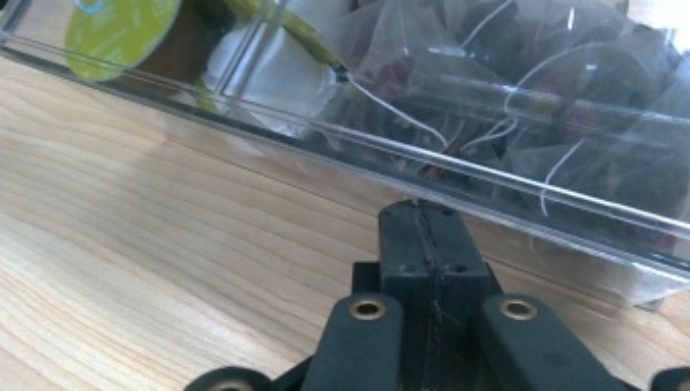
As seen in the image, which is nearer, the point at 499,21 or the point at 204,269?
the point at 499,21

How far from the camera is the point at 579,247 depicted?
0.286 feet

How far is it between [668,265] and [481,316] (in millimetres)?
39

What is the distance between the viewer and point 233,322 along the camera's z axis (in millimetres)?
175

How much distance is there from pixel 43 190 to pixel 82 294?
90 millimetres

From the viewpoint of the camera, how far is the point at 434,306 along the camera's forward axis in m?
0.079

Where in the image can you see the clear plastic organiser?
(558,206)

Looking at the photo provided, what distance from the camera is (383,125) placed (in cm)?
12.4

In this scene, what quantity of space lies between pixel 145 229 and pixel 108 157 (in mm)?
73

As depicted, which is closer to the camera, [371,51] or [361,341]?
[361,341]

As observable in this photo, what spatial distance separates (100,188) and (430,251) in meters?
0.220

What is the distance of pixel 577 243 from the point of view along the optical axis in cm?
8.7

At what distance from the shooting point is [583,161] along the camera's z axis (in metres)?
0.116

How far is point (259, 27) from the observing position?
167 mm

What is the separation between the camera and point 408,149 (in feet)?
0.383

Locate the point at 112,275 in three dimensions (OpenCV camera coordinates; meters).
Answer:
(-0.103, 0.036, 0.203)

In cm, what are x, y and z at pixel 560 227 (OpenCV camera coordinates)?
(4.5, 0.7, 8.8)

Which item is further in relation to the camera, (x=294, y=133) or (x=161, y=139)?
(x=161, y=139)
